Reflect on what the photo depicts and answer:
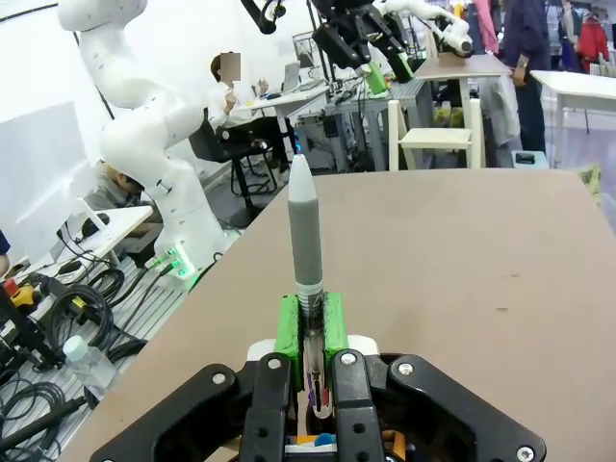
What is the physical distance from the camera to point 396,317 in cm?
35.3

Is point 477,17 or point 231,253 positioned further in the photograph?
point 477,17

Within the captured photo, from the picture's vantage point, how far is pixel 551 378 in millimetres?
235

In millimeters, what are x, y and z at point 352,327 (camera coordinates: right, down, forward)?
(47, 91, 356)

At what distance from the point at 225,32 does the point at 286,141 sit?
1580mm

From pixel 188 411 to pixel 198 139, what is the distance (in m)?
2.369

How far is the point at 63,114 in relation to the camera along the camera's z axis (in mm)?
885

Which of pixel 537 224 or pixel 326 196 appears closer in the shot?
pixel 537 224

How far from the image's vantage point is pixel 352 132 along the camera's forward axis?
2.248 metres

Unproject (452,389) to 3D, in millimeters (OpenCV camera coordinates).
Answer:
(39, 40, 83)

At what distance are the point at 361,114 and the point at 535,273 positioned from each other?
1.909 metres

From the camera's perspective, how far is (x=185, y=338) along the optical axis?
398mm

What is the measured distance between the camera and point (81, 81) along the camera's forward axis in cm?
185.1

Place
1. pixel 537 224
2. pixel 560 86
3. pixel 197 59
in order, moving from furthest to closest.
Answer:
pixel 197 59, pixel 560 86, pixel 537 224

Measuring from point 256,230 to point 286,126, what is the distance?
1.840 meters

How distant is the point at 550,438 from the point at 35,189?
1.061 metres

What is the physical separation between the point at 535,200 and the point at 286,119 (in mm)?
2043

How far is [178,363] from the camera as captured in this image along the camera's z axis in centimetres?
36.3

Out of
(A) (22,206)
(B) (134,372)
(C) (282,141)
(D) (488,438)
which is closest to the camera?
(D) (488,438)

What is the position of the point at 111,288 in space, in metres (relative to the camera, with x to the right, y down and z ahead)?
(-0.501, 0.121, 0.788)

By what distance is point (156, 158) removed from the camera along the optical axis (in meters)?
0.616

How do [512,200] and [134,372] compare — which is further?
[512,200]

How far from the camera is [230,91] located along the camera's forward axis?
237.3 cm
